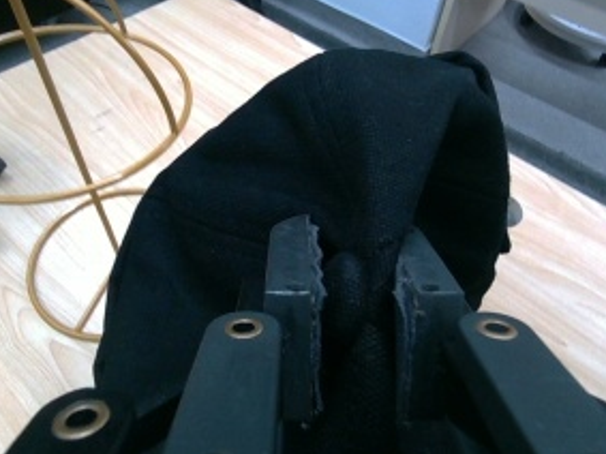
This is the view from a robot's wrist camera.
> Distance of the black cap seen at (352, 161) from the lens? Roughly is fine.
0.12 meters
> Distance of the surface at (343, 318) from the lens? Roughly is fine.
0.09 meters
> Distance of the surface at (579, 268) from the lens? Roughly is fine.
0.44 meters
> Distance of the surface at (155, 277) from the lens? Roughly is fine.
0.17 meters
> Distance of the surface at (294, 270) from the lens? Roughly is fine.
0.09 meters
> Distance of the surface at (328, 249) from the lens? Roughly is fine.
0.12 meters
